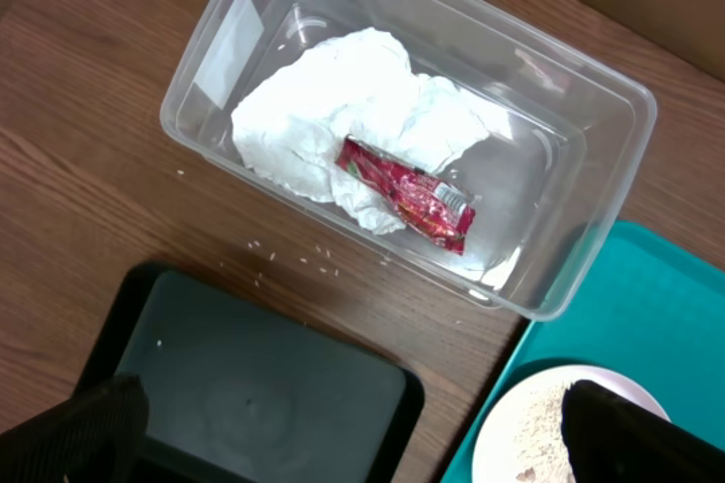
### Next target the plate at pixel (x=492, y=458): what gripper-frame move gets the fingertips there?
12 centimeters right, 27 centimeters down, 20 centimeters forward.

